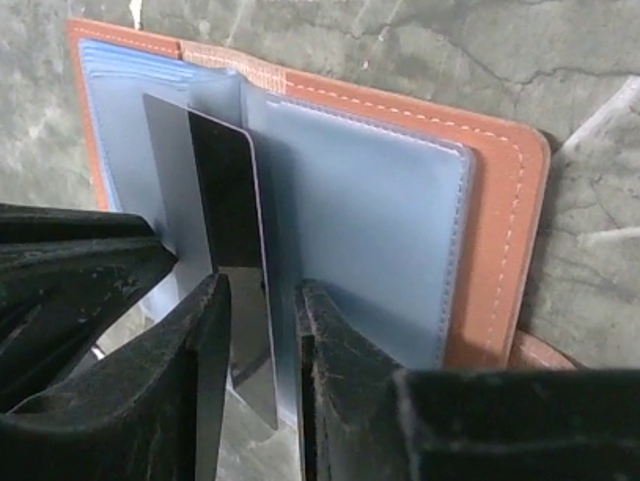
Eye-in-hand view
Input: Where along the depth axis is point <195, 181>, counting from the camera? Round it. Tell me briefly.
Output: Along the camera's viewing axis, point <195, 181> is 17 cm out.
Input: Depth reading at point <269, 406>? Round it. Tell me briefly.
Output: Measured from the camera, point <269, 406> is 19 cm away.
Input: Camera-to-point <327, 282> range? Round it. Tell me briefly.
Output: From the viewpoint of this photo, point <327, 282> is 15 cm away.
